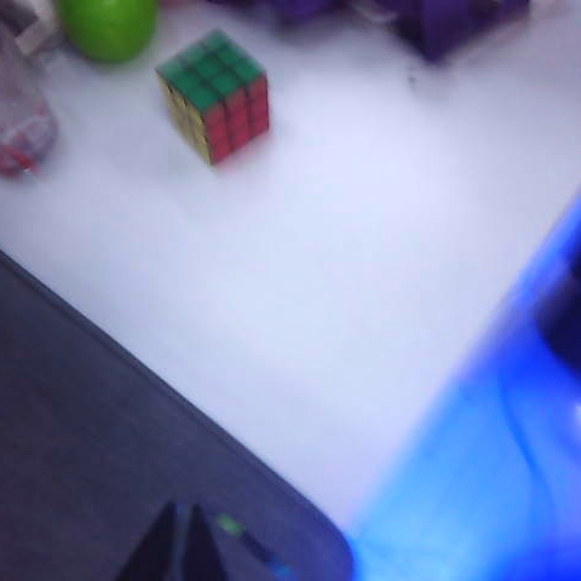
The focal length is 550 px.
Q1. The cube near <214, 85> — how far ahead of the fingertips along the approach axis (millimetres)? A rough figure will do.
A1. 333 mm

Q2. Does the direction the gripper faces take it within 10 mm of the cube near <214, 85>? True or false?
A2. False

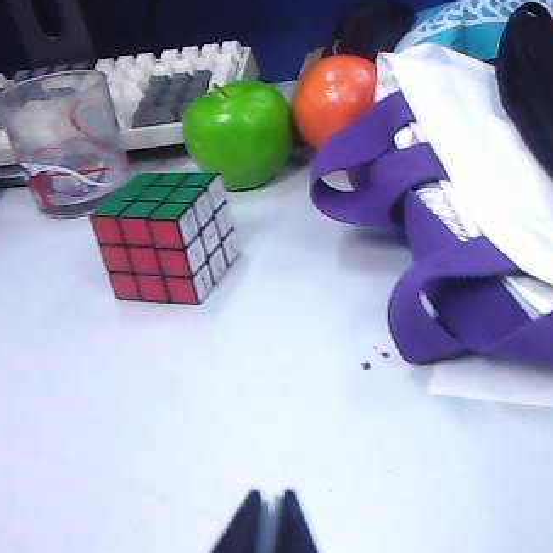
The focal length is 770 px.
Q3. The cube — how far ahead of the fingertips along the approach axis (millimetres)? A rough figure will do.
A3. 292 mm

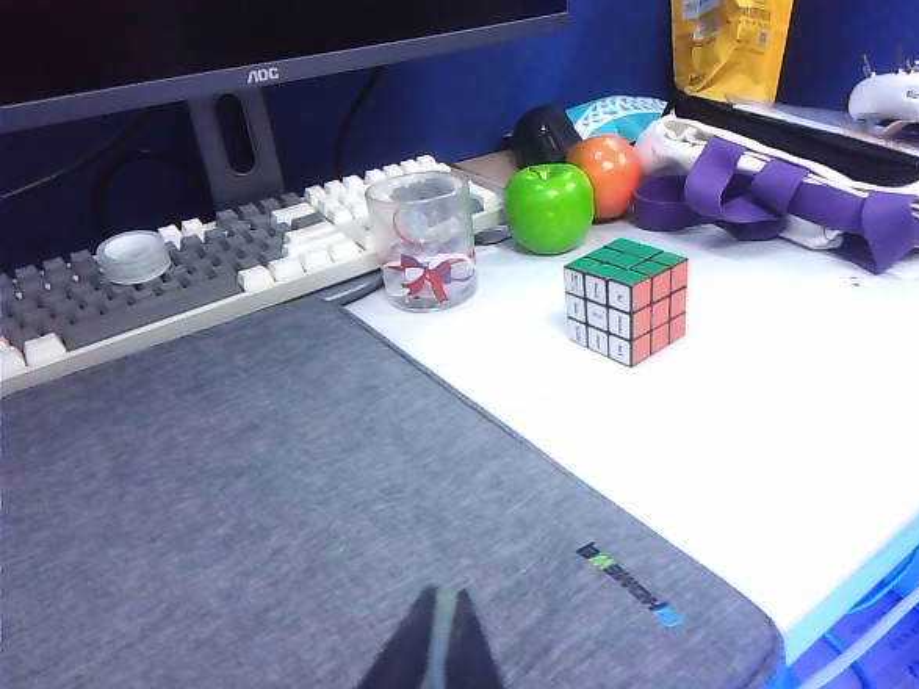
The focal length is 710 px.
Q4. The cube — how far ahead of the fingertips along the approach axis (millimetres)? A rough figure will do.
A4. 318 mm

